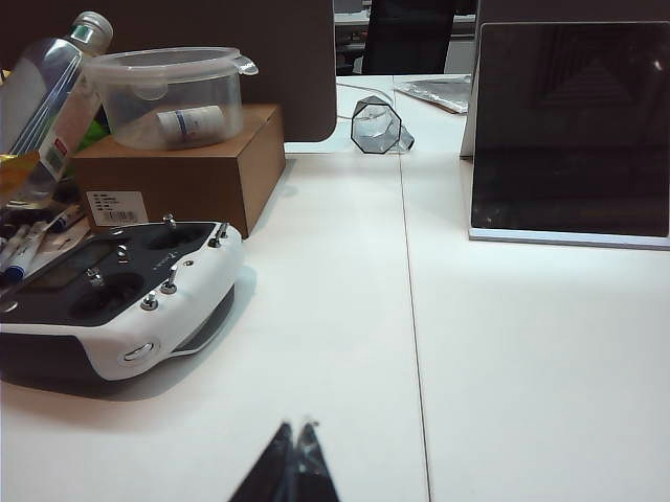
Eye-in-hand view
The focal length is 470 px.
The brown cardboard box at (188, 173) lies at roughly 47.7 centimeters from the camera.
Point (4, 436) is at a depth of 29.9 centimeters.
The distance between the lens and point (349, 365) is 34.2 centimeters.
In camera coordinates, point (47, 367) has a depth of 30.9 centimeters.
Of point (86, 98) and point (178, 286), the more remote from the camera is point (86, 98).
The estimated depth of point (556, 328) from the camera is 37.0 centimeters.
Along the camera's viewing axis, point (617, 370) is 33.0 centimeters out.
The Euclidean distance from the brown cardboard box at (188, 173) to point (4, 436) measures 27.2 centimeters.
